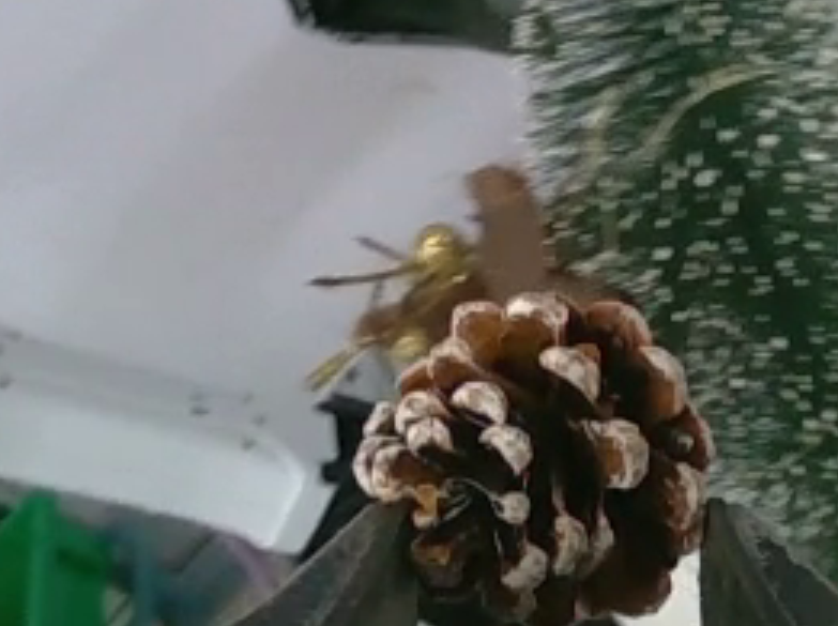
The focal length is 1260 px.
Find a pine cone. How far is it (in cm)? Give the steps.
Location: (544, 444)
Edges: (485, 600), (605, 303)
Size in pixels = √((605 − 485)² + (600 − 303)²) = 320 px
True size ≈ 3.8 cm
Distance from the camera = focal length × true size ÷ size in pixels = 1260 × 3.8 ÷ 320 = 15.0 cm
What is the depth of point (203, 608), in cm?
88.1
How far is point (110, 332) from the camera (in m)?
0.884
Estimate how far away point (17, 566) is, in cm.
82.8
